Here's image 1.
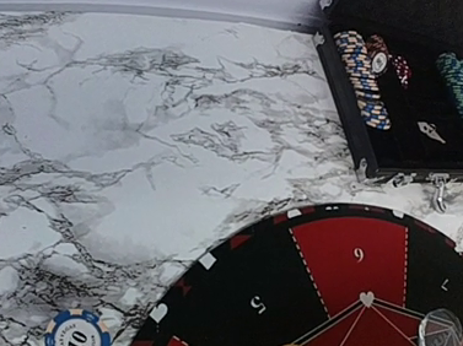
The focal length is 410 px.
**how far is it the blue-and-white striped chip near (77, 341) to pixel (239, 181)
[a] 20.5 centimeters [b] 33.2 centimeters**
a

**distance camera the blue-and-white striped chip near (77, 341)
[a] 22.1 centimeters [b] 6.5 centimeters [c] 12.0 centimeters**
a

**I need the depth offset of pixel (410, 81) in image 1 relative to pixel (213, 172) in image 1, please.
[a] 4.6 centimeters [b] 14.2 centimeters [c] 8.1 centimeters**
b

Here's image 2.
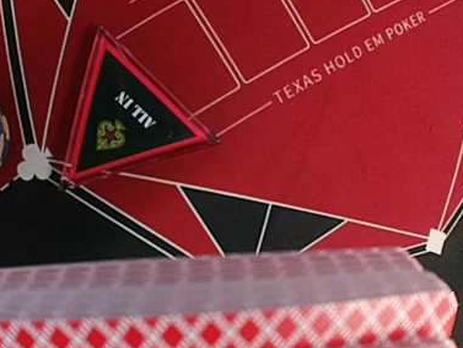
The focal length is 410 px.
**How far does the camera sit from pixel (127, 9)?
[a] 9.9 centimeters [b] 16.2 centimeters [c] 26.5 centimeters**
b

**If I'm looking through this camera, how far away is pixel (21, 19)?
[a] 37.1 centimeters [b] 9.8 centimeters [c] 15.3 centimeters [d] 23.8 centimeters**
c

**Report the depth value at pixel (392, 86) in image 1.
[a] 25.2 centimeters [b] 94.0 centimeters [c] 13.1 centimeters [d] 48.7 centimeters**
d

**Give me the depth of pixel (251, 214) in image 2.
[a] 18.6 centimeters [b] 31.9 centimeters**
a

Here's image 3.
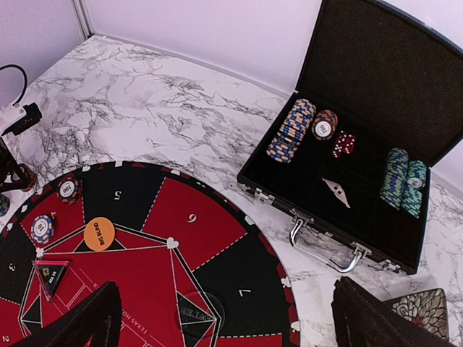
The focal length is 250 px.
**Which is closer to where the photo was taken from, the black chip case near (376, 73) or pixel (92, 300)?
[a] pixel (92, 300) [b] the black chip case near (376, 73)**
a

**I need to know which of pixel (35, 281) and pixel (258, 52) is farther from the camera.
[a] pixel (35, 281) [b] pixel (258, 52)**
b

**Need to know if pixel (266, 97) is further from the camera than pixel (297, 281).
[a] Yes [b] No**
a

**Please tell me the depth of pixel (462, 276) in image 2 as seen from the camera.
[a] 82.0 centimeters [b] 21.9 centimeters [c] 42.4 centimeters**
b

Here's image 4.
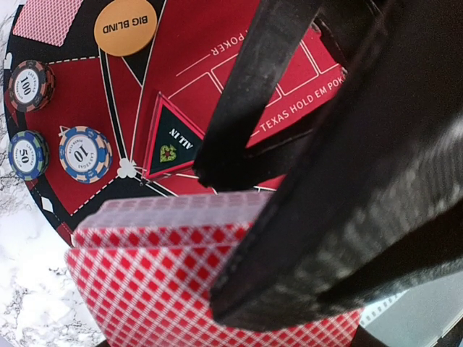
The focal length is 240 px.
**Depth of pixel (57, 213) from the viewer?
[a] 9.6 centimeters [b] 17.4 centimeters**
b

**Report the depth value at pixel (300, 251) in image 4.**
2.3 centimeters

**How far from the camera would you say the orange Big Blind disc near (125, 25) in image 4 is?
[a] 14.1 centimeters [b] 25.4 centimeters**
a

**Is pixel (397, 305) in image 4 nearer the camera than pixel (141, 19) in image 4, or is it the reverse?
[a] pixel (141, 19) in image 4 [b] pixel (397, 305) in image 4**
a

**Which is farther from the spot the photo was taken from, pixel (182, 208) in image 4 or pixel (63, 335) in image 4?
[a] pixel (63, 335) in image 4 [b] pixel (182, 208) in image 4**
a

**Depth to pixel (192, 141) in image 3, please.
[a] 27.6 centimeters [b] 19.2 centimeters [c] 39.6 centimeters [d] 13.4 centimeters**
c

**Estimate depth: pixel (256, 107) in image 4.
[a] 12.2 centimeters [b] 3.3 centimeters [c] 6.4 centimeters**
c

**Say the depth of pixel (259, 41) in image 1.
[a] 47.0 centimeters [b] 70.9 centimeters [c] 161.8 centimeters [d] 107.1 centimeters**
a

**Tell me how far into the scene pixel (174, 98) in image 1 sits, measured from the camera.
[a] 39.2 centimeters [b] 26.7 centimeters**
a

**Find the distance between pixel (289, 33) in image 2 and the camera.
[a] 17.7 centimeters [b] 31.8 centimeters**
a

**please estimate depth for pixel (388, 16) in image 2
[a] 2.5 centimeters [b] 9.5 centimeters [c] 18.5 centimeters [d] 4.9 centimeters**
c

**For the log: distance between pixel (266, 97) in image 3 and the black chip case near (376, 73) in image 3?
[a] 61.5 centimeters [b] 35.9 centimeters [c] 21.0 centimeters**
c

